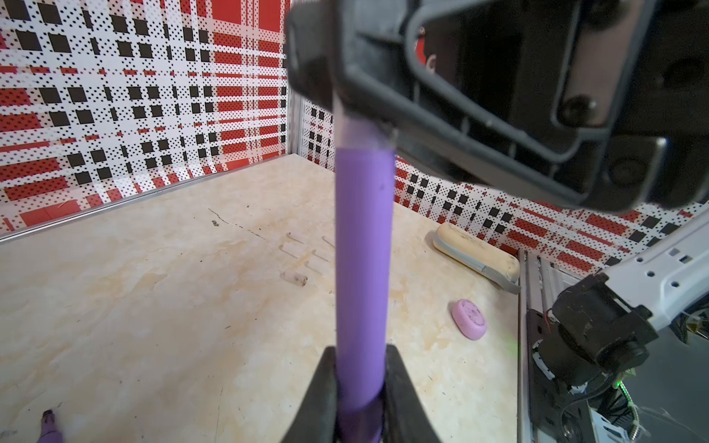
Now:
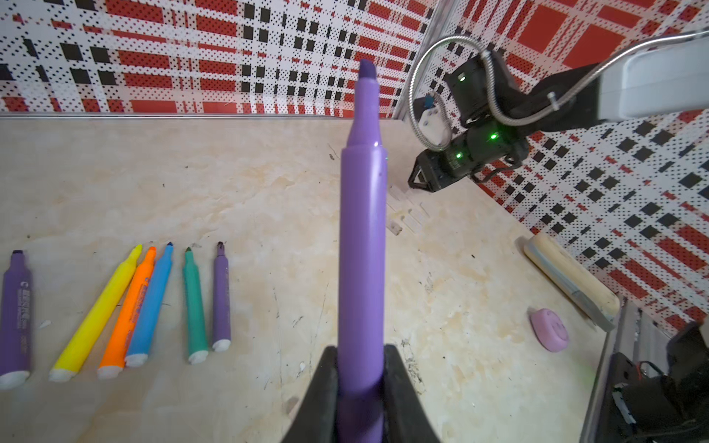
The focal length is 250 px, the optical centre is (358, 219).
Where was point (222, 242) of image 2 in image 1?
[56, 407]
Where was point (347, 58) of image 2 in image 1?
[209, 111]
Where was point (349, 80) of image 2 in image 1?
[221, 132]
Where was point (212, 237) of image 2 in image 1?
[36, 407]
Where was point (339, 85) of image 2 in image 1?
[212, 140]
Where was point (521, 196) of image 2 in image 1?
[421, 192]
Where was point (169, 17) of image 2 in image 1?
out of view
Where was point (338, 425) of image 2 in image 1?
on the gripper
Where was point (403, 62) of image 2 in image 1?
[276, 99]
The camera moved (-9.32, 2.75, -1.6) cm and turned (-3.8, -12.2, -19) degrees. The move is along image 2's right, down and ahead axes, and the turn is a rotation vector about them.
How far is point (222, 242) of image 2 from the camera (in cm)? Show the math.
Same point in image 1: (56, 407)
Lens distortion: small, but non-square pixels can throw off triangulation
Depth by eye ≈ 31.7 cm
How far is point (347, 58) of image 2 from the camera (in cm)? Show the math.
Same point in image 1: (209, 111)
Lens distortion: small, but non-square pixels can throw off triangulation
Depth by eye ≈ 63.9 cm
